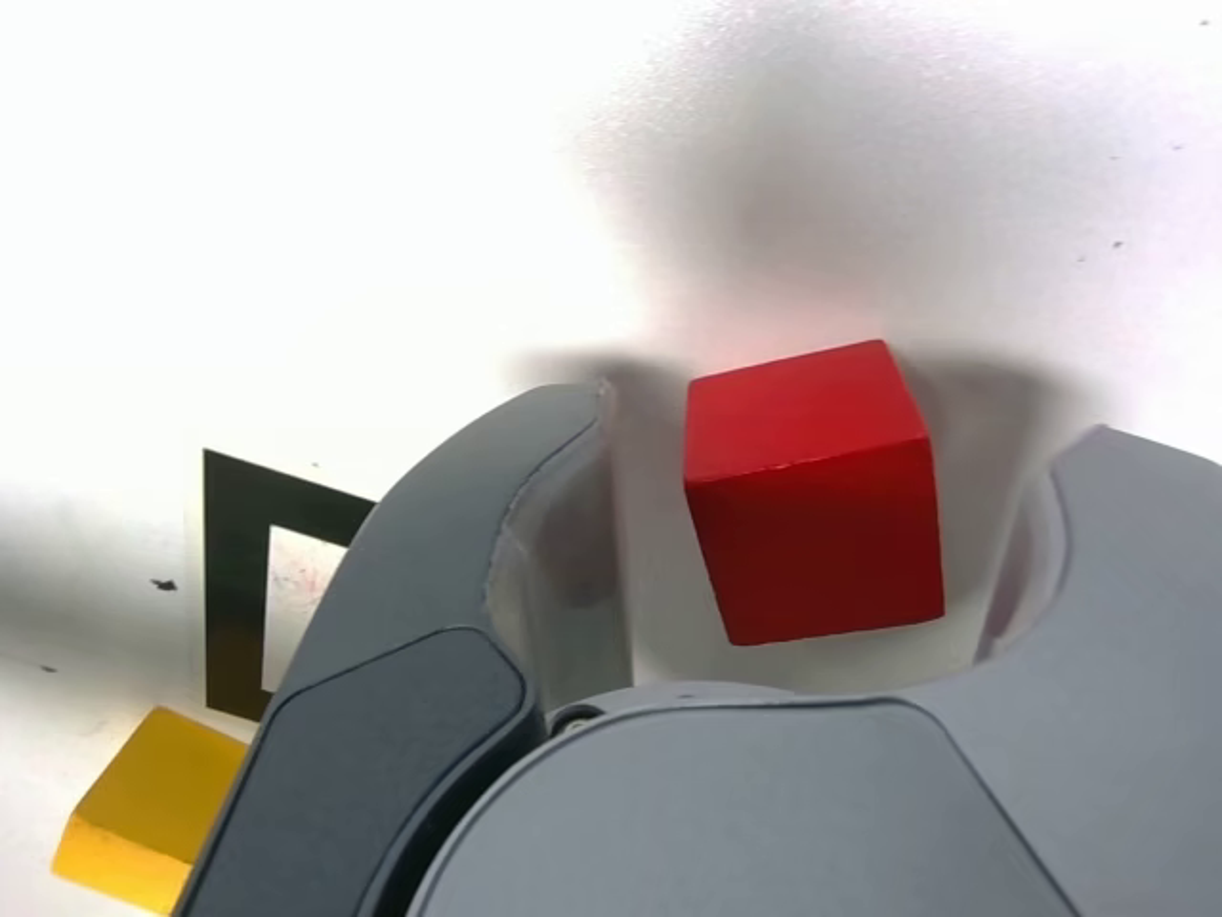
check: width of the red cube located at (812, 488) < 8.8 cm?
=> yes
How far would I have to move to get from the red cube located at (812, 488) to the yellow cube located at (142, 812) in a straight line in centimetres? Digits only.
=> 22.3
